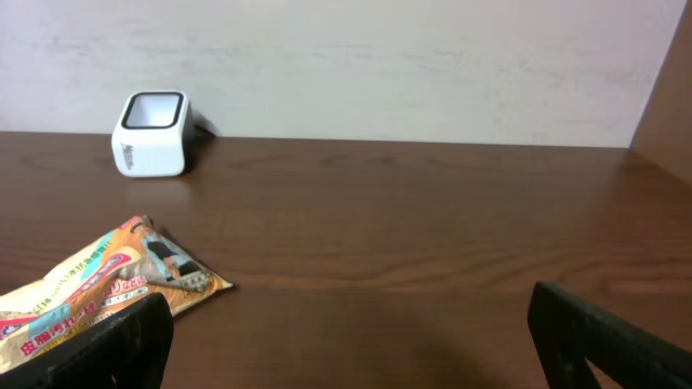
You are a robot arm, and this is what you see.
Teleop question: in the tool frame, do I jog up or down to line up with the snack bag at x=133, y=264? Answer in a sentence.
For pointing at the snack bag at x=133, y=264, the required vertical shift in the gripper's frame is down.

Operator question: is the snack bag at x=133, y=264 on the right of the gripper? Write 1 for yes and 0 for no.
0

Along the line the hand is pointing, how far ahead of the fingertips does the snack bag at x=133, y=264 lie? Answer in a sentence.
In the gripper's forward direction, the gap from the tips to the snack bag at x=133, y=264 measures 6.2 inches.

